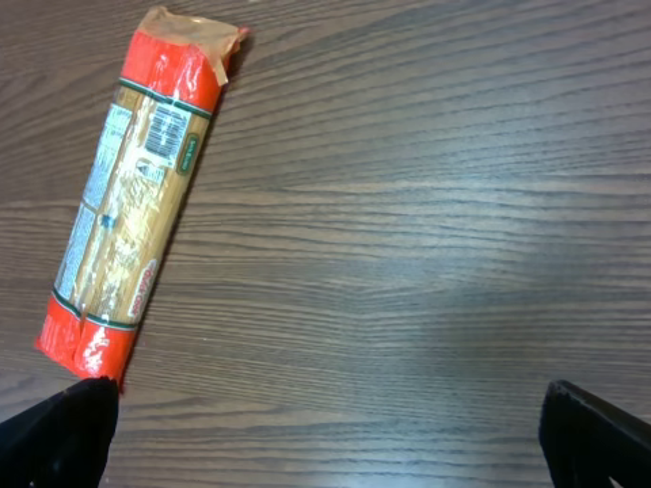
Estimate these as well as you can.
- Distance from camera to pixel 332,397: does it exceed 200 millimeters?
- yep
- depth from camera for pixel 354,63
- About 32 centimeters from the camera.
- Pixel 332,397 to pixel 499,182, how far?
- Roughly 19 centimeters.
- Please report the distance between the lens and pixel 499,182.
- 28 centimeters or so.
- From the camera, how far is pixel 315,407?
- The depth is 32 centimeters.
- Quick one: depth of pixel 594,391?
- Estimated at 26 centimeters.
